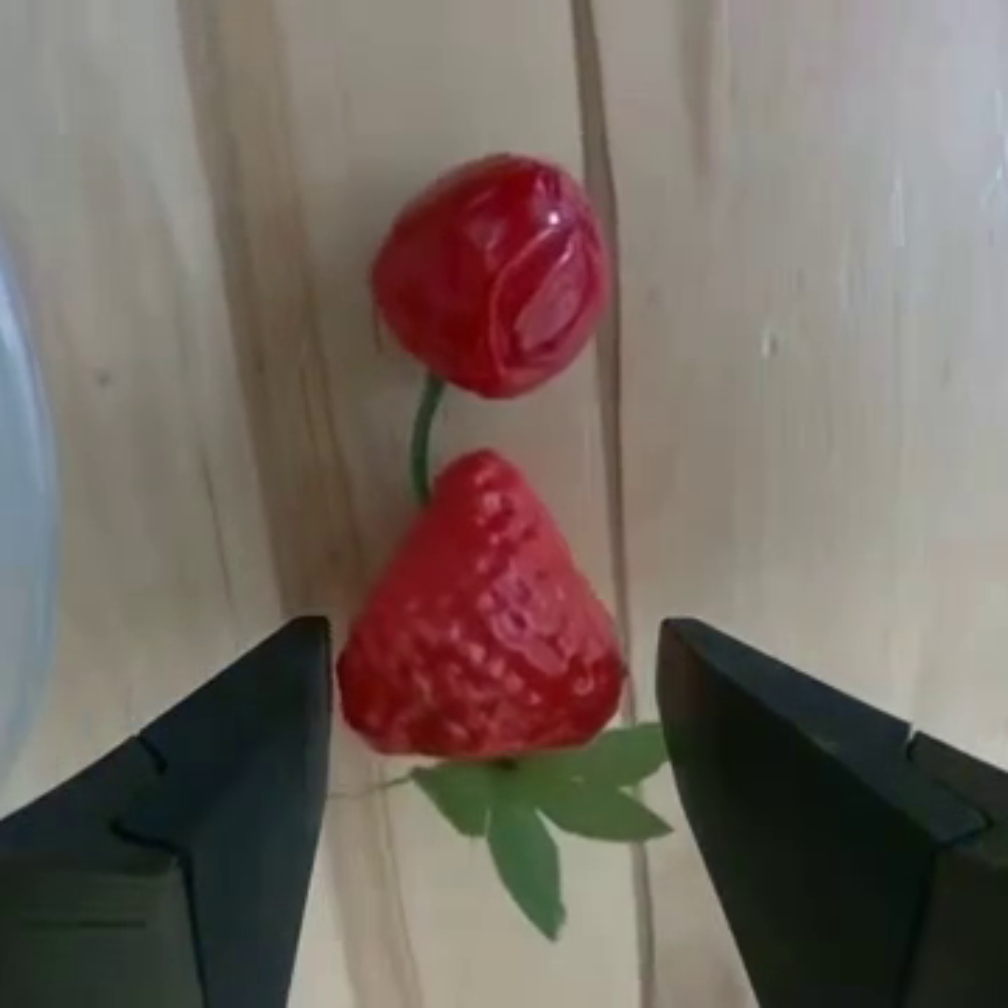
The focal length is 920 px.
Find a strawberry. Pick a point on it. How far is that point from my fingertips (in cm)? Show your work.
Where the fingertips would meet: at (522, 660), depth ≈ 10.9 cm
Strawberry: at (483, 673), depth ≈ 9.3 cm
Ahead = object depth − fingertip depth = 9.3 − 10.9 = -1.6 cm
Right of the fingertips ≈ -0.6 cm
Down from the fingertips ≈ -0.1 cm
Distance = √(ahead² + right² + down²) = √((-1.6)² + (-0.6)² + (-0.1)²) = 1.7 cm
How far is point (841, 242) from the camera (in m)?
0.12
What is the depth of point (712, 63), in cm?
10.9
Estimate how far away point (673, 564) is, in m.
0.12
